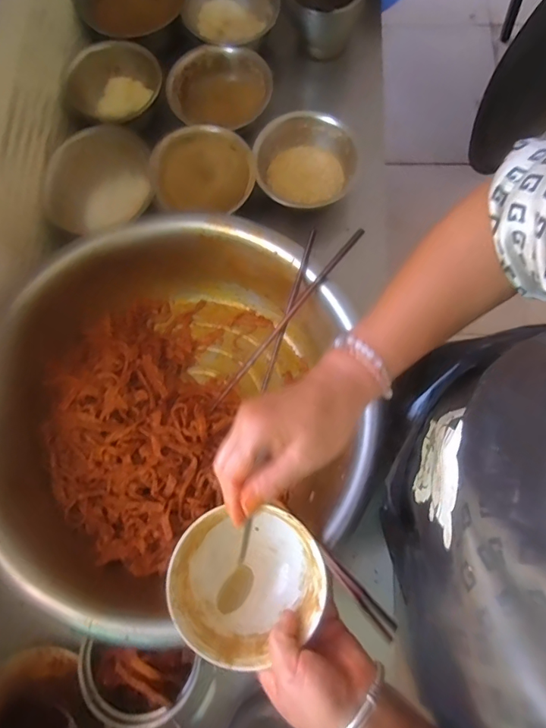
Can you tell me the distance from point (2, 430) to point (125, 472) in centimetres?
17.7

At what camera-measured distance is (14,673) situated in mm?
677

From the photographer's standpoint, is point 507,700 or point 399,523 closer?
point 507,700

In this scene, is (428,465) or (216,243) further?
(216,243)

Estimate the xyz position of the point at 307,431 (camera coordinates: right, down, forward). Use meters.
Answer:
(0.024, 0.045, 0.307)

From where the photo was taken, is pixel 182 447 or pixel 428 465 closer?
pixel 428 465

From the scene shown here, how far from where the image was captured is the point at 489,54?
5.789 feet

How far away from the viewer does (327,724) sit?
13.56 inches

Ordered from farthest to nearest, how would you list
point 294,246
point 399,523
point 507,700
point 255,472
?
point 294,246
point 399,523
point 255,472
point 507,700

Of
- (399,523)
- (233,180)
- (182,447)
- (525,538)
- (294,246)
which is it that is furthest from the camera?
(233,180)

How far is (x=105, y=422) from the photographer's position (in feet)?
2.272

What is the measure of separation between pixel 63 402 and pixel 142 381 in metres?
0.122

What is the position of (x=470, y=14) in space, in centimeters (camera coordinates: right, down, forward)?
(86.8, -153.6, 182.5)

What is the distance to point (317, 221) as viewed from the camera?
0.899m

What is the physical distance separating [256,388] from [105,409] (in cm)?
24.3

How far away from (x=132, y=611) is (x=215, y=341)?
1.348ft

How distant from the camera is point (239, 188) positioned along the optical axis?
804 mm

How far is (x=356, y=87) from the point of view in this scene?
1.014 meters

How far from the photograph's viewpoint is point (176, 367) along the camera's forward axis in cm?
77.6

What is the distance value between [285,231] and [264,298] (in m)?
0.204

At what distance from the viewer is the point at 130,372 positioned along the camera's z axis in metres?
0.715

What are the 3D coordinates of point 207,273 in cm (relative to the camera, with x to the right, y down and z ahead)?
(-11.1, -15.6, 75.7)

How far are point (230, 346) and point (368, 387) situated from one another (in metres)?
0.492
